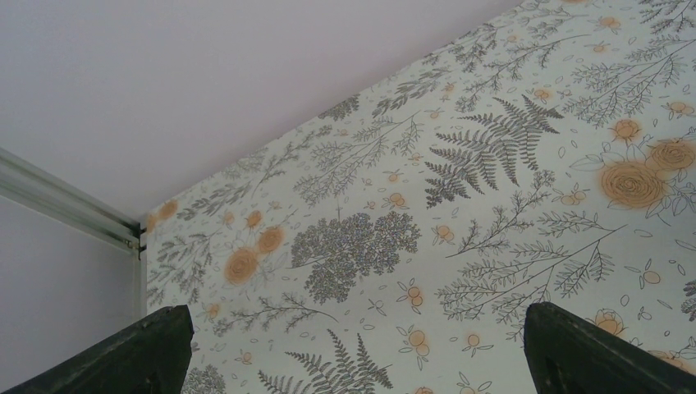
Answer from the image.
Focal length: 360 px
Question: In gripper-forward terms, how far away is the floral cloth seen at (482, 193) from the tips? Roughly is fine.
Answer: Approximately 22 cm.

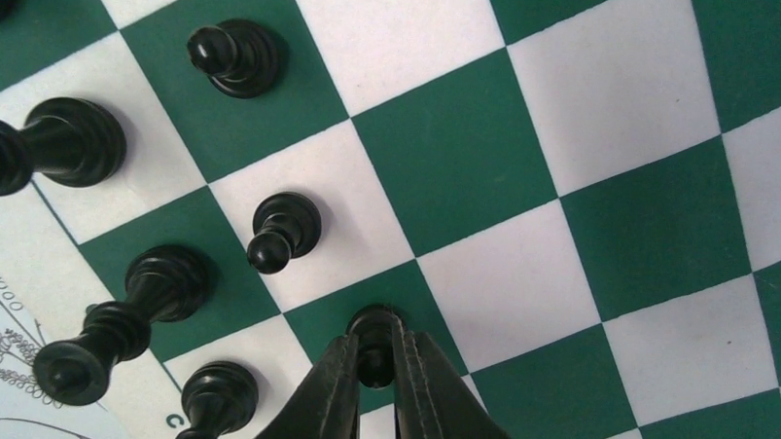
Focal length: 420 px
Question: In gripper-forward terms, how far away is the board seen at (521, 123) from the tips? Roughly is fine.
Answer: Approximately 2 cm.

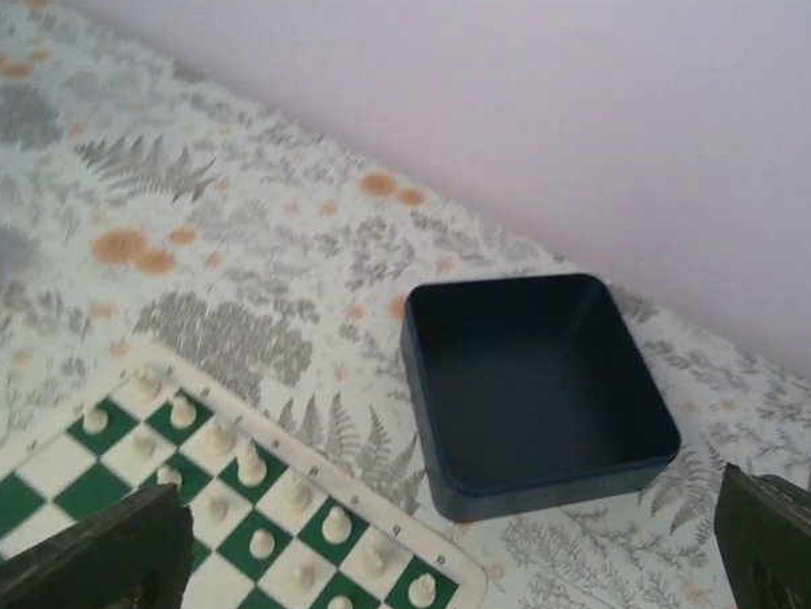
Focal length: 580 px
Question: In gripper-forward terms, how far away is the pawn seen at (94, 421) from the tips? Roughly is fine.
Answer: Approximately 27 cm.

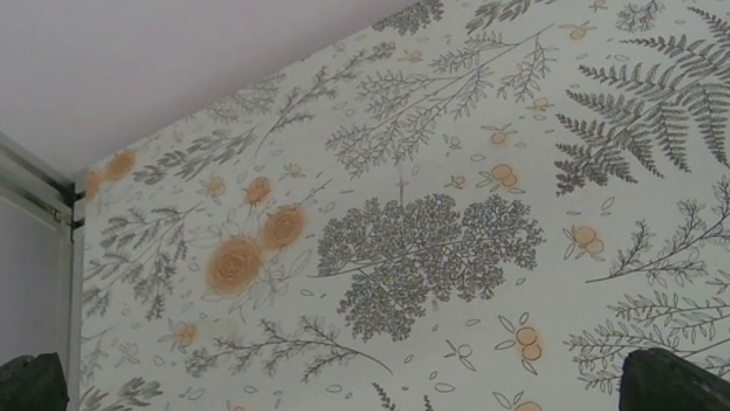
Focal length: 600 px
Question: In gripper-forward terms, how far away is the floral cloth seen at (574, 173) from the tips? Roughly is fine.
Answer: Approximately 22 cm.

